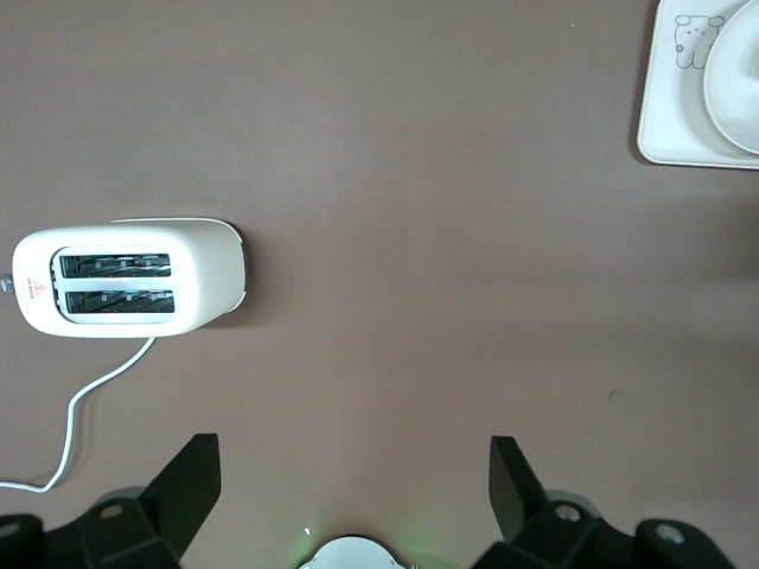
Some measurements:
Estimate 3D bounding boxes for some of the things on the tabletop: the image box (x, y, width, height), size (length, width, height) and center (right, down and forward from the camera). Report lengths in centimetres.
1. white toaster: [13, 218, 232, 120]; [22.5, 13.1, 15.9]; [-30.0, -1.6, 59.5] cm

